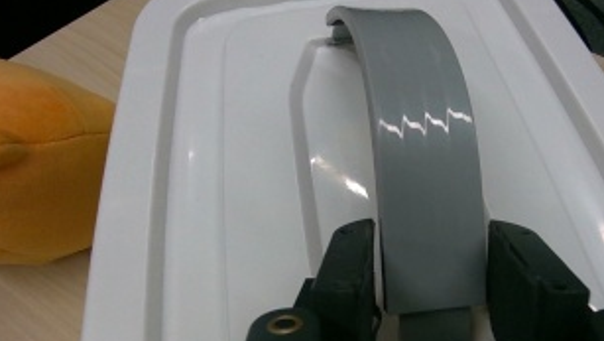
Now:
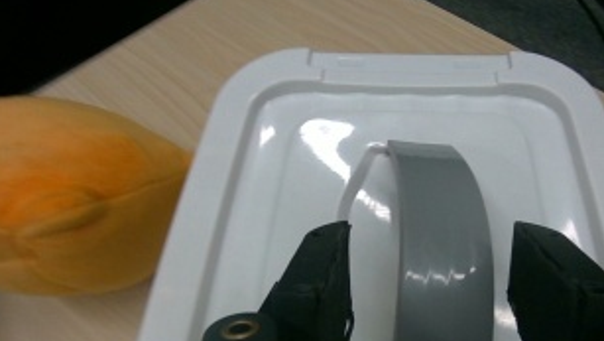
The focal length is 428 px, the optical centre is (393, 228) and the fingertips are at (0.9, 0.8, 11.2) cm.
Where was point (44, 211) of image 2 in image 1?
out of view
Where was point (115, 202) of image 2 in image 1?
[38, 146]
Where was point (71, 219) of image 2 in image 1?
out of view
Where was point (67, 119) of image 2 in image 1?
out of view
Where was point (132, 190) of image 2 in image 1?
[60, 138]
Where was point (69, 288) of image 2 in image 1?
out of view
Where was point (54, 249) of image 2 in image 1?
out of view
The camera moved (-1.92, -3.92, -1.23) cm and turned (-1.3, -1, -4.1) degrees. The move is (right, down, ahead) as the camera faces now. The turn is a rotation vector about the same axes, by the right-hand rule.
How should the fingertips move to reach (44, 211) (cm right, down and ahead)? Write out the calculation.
In image 1: out of view, so can't triangulate
Estimated depth ~ 18.5 cm
Right of the camera ~ -15.3 cm
Down from the camera ~ -0.7 cm
From the fingertips = (right, down, depth) - fingertips = (-15.3, -0.7, 18.5) - (0.9, 0.8, 11.2) = (-16.2, -1.5, 7.3) cm
Would closing now pinch that exact spot? no
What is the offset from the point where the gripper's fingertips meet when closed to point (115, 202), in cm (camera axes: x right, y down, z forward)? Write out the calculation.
In image 1: (38, 146)
Lens distortion: small
Without the rotation = (38, 146) rotated by (1.3, 1, 4.1) degrees = (56, 112)
Parallax in y = 112 - 202 = -90 px
Pixels from centre = 112 - 228 = -116 px
Depth = (focal length * move down - pixels from centre * move ahead) / parallax = (428 * (-3.92) - (-116) * (-1.23)) / (-90) = (-1677.76 - 142.68) / (-90) = -1820.44 / (-90) = 20.2 cm
Right of the camera ~ -13.3 cm
Down from the camera ~ -1.2 cm
From the fingertips = (right, down, depth) - fingertips = (-13.3, -1.2, 20.2) - (0.9, 0.8, 11.2) = (-14.2, -2.0, 9.0) cm
Would closing now pinch that exact spot? no
